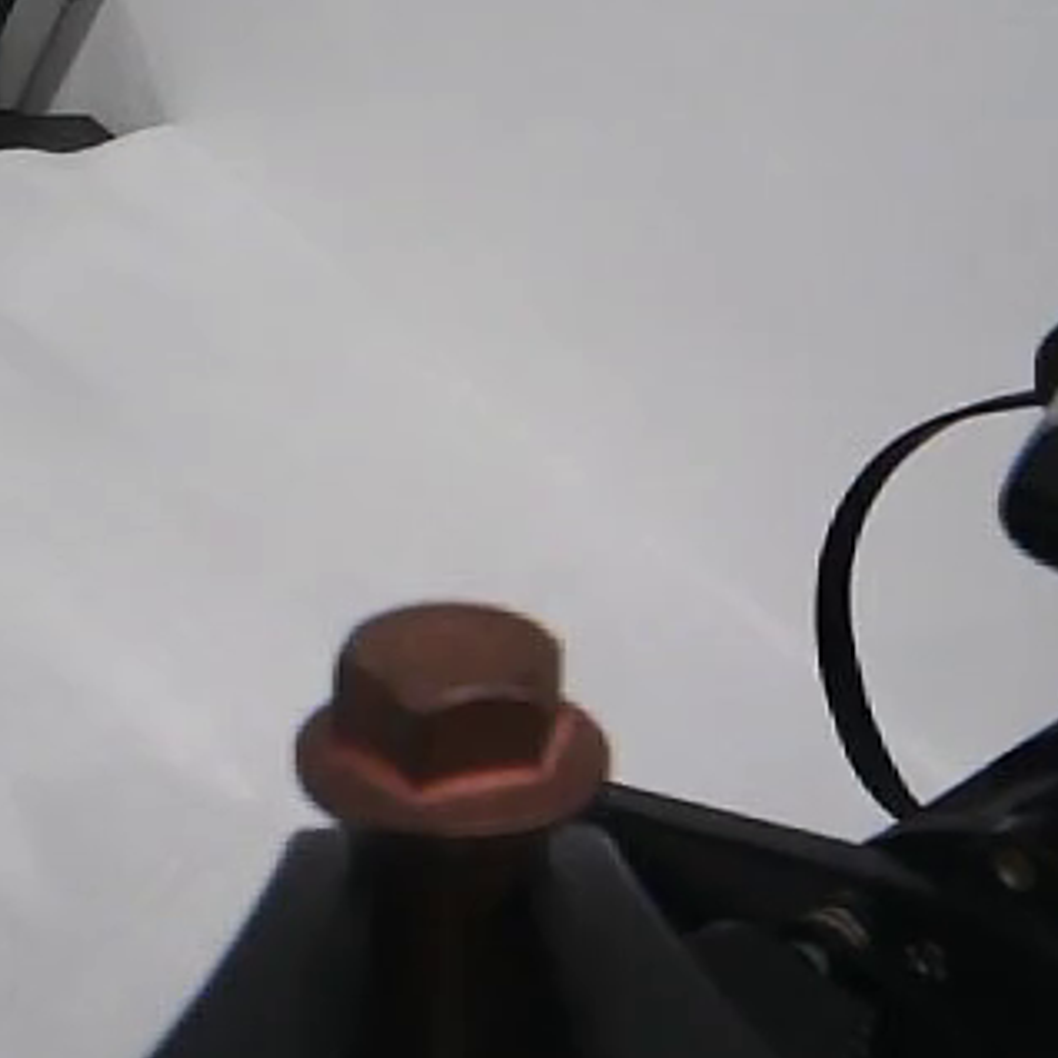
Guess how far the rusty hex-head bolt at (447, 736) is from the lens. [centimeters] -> Estimated at 10 centimeters.
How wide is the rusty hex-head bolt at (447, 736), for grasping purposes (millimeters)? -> Roughly 18 millimeters.
